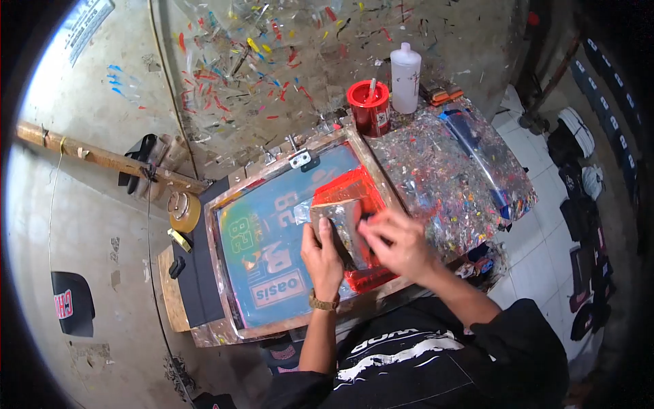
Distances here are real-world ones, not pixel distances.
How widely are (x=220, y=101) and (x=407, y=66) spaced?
511 mm

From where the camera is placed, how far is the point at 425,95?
58.4 centimetres

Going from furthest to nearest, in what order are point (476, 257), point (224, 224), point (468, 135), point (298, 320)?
1. point (476, 257)
2. point (224, 224)
3. point (468, 135)
4. point (298, 320)

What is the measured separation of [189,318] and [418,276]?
30.62 inches

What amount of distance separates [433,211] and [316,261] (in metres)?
0.33

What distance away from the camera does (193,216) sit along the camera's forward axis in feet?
2.19

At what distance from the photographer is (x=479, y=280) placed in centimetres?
78.1

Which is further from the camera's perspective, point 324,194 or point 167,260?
point 167,260

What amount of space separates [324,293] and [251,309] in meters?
0.33

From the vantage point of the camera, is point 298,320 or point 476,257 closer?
point 298,320

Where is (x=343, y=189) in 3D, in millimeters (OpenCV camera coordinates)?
(37, -50, 565)

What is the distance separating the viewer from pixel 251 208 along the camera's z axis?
2.076 ft

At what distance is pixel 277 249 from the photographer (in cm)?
55.8

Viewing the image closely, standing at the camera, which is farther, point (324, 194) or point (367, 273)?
point (324, 194)

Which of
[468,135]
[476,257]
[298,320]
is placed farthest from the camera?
[476,257]

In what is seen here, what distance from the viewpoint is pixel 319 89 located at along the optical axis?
564 millimetres

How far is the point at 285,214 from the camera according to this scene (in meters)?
0.58

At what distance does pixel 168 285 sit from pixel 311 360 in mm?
714

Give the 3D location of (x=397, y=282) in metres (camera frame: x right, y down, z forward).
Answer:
(0.143, 0.158, 0.415)

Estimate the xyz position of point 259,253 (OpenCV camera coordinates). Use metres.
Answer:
(-0.202, 0.130, 0.569)

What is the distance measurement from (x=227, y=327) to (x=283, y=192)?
1.544ft

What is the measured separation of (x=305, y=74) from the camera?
0.50m

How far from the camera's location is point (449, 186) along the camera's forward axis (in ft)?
1.62
